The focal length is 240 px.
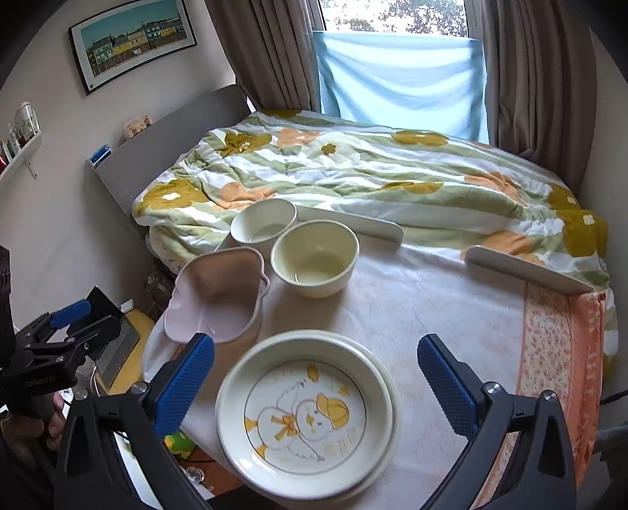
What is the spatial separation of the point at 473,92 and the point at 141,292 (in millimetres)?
2129

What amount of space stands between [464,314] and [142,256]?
1335 mm

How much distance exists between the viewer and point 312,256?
1.150 feet

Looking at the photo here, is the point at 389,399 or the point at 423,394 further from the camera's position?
the point at 423,394

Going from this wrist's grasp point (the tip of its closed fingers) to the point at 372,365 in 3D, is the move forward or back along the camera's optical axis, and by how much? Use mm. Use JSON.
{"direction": "forward", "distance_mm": 87}

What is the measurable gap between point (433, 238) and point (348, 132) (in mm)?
752

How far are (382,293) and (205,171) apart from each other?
0.981 metres

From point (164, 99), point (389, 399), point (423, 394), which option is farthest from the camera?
point (164, 99)

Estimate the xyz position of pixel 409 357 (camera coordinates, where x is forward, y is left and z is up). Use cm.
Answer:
(25.1, -10.9, -10.4)

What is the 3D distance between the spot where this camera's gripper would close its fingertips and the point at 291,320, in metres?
0.188

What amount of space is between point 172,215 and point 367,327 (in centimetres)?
69.8

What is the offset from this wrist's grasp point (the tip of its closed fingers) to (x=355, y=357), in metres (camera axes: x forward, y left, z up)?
(0.093, -0.039, -0.052)

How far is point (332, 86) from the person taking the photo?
46.54 inches

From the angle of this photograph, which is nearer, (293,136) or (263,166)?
(263,166)

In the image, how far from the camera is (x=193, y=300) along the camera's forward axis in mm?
331

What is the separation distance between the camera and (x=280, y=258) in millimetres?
324

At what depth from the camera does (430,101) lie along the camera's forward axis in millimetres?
1010

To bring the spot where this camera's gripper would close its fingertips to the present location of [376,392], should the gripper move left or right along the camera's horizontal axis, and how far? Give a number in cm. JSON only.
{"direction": "right", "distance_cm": 5.8}

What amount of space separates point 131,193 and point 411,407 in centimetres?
123.5

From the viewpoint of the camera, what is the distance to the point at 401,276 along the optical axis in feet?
1.054

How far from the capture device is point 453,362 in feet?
0.264

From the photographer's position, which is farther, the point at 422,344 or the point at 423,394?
the point at 423,394

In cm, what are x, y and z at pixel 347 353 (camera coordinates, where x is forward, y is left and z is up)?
(22.7, -3.3, -8.5)

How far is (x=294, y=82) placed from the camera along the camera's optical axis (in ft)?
3.684

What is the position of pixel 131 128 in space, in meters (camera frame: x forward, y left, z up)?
(0.741, 0.858, 0.650)

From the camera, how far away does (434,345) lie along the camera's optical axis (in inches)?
3.69

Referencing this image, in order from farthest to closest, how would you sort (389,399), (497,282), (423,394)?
1. (497,282)
2. (423,394)
3. (389,399)
